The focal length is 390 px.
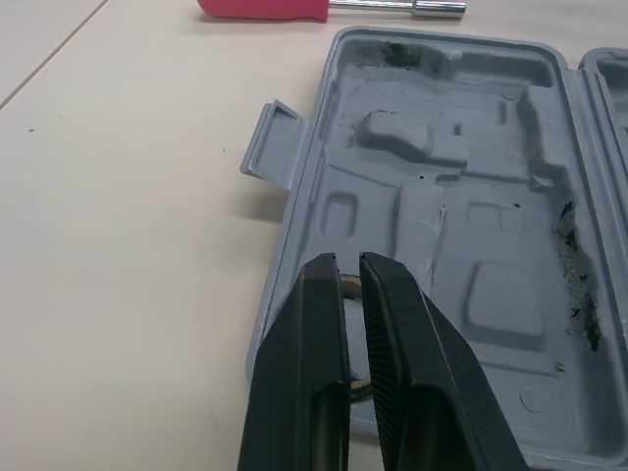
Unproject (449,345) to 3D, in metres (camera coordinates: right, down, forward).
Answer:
(0.022, 0.018, 0.065)

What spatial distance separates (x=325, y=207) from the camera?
6.06 inches

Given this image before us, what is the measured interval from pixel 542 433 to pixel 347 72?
177mm

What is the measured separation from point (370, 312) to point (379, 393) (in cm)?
1.6

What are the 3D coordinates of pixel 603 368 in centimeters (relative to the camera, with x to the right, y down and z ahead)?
(9.2, 4.2, 12.2)

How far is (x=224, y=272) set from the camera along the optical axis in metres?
0.151

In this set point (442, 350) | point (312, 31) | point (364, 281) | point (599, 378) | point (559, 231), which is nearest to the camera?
point (442, 350)

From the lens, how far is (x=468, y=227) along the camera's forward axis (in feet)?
0.506

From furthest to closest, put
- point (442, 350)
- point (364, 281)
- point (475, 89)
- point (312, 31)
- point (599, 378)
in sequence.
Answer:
point (312, 31)
point (475, 89)
point (599, 378)
point (364, 281)
point (442, 350)

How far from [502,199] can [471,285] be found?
0.149 ft

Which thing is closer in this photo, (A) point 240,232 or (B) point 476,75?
(A) point 240,232

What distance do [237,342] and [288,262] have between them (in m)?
0.033

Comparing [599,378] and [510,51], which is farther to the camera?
[510,51]

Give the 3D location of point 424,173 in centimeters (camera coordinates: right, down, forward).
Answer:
(4.7, -2.8, 16.8)

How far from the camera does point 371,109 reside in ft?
0.627

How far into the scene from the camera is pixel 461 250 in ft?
0.486

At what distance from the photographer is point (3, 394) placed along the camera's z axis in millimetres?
129

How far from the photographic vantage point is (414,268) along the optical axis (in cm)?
14.1

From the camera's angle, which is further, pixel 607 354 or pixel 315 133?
pixel 315 133

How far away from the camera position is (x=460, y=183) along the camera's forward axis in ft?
0.545

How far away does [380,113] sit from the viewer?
0.180m

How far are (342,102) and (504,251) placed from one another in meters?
0.103

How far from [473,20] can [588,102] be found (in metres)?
0.104
